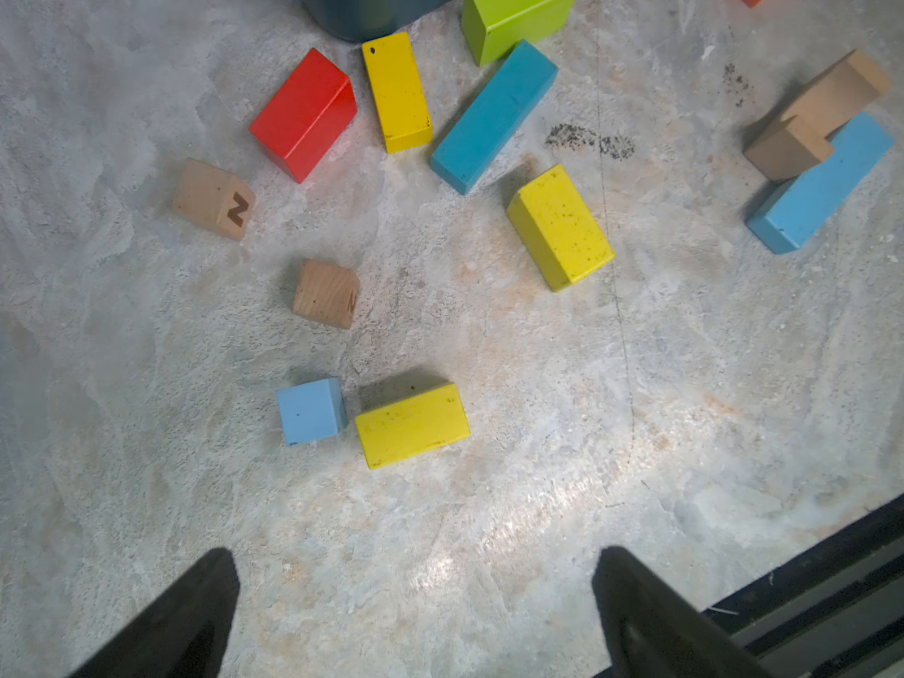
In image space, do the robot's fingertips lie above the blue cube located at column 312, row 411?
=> no
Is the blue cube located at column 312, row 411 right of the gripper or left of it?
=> left
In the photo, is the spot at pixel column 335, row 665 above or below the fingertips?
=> below
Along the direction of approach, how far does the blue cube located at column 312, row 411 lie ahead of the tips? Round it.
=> 4 in
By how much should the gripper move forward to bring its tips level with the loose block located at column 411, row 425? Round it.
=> 4 in
